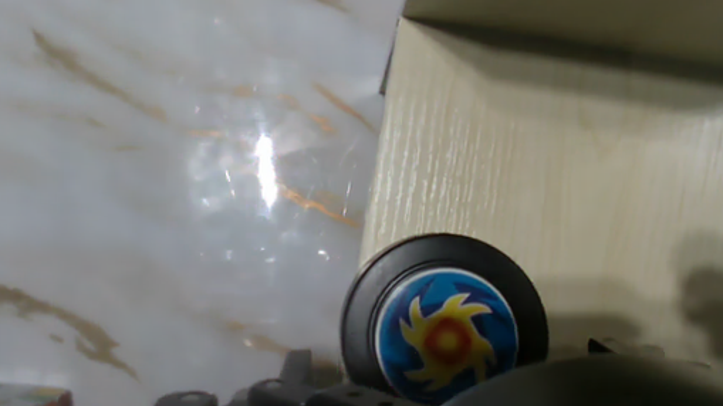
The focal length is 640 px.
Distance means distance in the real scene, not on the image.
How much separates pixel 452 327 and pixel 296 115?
0.675 feet

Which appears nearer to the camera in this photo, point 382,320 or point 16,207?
point 382,320

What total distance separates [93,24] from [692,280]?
1.150 feet

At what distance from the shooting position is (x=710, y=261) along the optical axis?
266 millimetres

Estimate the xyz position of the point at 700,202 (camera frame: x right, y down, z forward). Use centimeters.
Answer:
(13.7, 0.0, 26.7)

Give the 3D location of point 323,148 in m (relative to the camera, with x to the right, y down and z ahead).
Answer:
(-0.024, -0.034, 0.392)

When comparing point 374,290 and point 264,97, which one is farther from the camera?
point 264,97

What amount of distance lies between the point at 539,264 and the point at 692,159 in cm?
7.6

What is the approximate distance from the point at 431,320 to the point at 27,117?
29.0 cm

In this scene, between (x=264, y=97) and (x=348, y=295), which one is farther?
(x=264, y=97)

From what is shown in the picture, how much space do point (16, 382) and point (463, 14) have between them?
32.3 cm

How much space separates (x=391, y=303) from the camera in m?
0.227

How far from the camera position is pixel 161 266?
381 millimetres

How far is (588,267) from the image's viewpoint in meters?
0.263

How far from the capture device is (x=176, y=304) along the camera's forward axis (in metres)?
0.380

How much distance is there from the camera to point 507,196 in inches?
10.30

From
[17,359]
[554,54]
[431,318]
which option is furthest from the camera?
[17,359]

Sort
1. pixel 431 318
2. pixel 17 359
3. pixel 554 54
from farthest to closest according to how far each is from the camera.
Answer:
pixel 17 359 > pixel 554 54 > pixel 431 318

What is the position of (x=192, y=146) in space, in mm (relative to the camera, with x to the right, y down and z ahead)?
(-103, -34, 387)

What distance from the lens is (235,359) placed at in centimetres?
38.1

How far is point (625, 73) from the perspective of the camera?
0.875 feet

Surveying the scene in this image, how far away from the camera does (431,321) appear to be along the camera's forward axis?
0.226 m

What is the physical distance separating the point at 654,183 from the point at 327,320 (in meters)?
0.199
